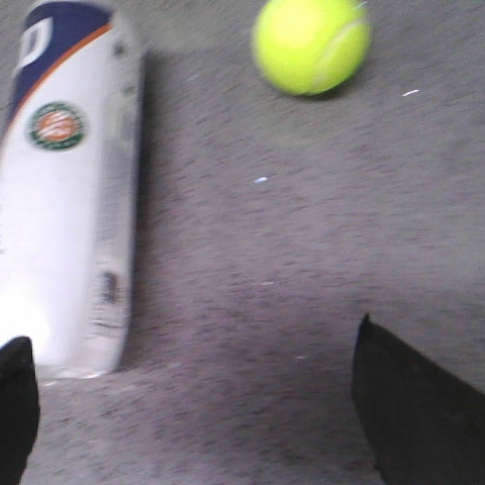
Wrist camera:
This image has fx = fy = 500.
<question>How far ahead along the tool axis is the ball from the TCP? No need to be exact. Reply in plain English.</question>
<answer>About 21 cm along the axis.</answer>
<question>Tell me the horizontal and vertical moves to align the end effector with the ball. No need to be exact. Reply in plain English.</question>
<answer>Needs 7 cm right and 7 cm up to point at the ball.</answer>
